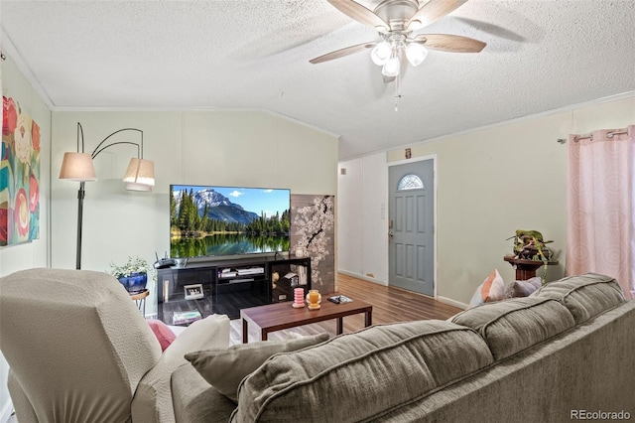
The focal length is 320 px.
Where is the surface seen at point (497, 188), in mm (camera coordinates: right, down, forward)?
(2039, -264, 3609)

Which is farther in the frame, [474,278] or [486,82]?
[474,278]

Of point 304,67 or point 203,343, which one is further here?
point 304,67

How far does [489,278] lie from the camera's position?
2.43 meters

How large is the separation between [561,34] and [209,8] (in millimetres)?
2233

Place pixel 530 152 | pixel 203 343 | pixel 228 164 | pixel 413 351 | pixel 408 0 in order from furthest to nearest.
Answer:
pixel 228 164 > pixel 530 152 > pixel 408 0 > pixel 203 343 > pixel 413 351

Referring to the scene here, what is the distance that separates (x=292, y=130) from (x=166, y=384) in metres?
3.72

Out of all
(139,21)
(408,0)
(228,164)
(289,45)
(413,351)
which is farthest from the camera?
(228,164)

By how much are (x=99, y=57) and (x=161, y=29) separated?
67cm

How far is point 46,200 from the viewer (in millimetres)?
3123

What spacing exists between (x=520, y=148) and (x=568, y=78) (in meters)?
0.92

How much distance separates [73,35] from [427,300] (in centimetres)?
443

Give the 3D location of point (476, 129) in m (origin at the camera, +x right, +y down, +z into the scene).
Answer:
(1.90, -0.98, 3.80)

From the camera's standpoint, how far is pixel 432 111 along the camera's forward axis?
3.55 meters

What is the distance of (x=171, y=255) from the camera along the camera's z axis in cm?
344

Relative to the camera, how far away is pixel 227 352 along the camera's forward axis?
2.78ft

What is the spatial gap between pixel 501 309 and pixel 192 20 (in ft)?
7.52

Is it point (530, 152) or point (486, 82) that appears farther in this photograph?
point (530, 152)

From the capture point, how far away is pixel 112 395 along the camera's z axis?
1036 mm

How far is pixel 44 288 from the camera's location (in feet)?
3.31

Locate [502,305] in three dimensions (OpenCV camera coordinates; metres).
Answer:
(0.62, 0.32, 1.08)

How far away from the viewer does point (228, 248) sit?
3746mm

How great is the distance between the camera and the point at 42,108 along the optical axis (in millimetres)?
2932
